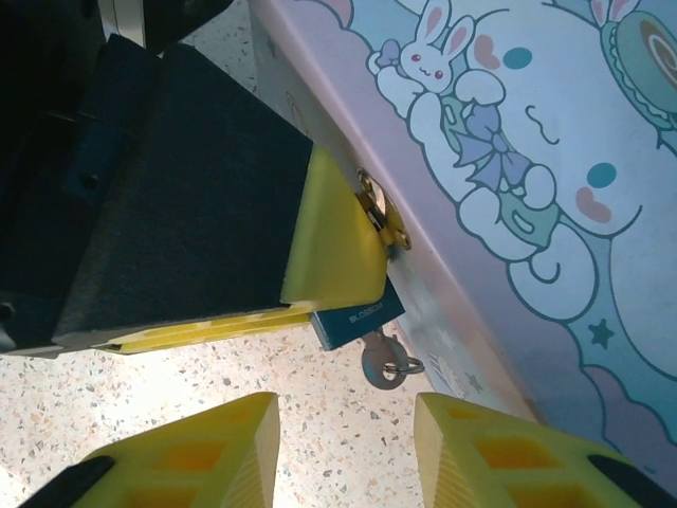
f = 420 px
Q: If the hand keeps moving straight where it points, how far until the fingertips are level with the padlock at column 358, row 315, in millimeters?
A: 21 millimeters
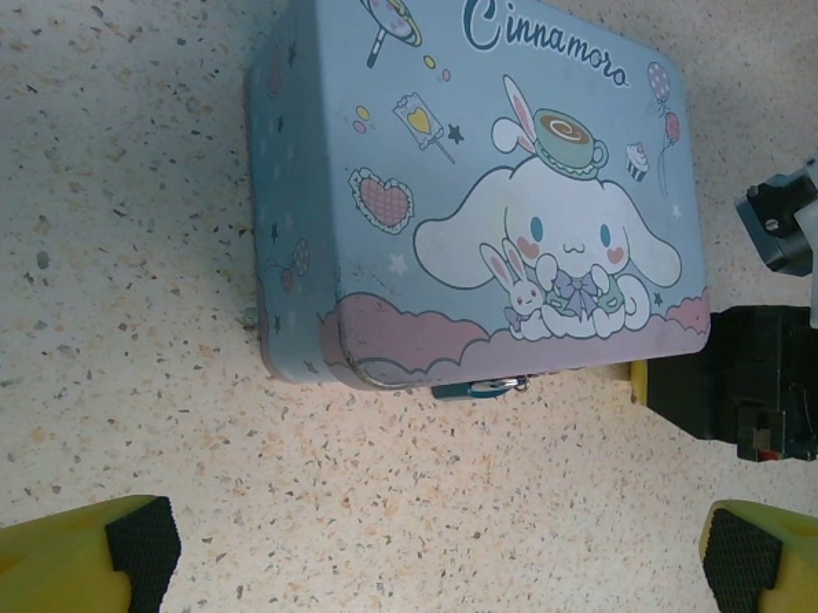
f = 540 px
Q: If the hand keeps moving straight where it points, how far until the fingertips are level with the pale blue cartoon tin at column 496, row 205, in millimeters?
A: 97 millimeters
